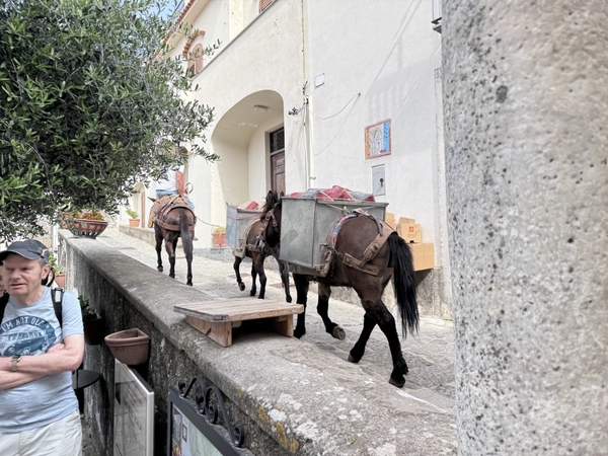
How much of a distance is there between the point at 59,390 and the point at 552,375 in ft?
8.20

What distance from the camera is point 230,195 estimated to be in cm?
1381

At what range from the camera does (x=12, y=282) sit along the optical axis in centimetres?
221

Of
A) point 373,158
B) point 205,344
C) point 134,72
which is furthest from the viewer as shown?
point 373,158

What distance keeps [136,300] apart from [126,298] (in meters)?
0.54

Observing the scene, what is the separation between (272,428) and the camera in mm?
1266

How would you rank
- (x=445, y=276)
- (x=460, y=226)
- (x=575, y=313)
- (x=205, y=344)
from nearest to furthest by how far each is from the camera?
(x=575, y=313) < (x=460, y=226) < (x=205, y=344) < (x=445, y=276)

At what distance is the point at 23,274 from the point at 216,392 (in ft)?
4.41

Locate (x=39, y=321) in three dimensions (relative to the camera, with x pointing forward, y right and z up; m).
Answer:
(2.27, -1.41, -0.50)

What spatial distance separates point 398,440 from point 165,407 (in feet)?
5.86

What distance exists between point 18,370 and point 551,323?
7.93ft

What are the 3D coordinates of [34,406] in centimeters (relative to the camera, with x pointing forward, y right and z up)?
(222, -140, -93)

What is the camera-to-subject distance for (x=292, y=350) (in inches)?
71.5

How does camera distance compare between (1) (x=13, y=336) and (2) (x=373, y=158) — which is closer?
(1) (x=13, y=336)

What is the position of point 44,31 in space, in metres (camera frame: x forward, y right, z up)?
(2.49, -1.52, 1.14)

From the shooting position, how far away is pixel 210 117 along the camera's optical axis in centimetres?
375

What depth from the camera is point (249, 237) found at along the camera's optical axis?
6.75m

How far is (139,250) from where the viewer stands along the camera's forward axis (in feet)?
44.3

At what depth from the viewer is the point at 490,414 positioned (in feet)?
2.12

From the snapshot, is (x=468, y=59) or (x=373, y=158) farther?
(x=373, y=158)

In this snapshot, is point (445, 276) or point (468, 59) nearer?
point (468, 59)

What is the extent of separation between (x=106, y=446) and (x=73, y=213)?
1.94 meters

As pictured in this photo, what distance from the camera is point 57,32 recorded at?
8.21 ft
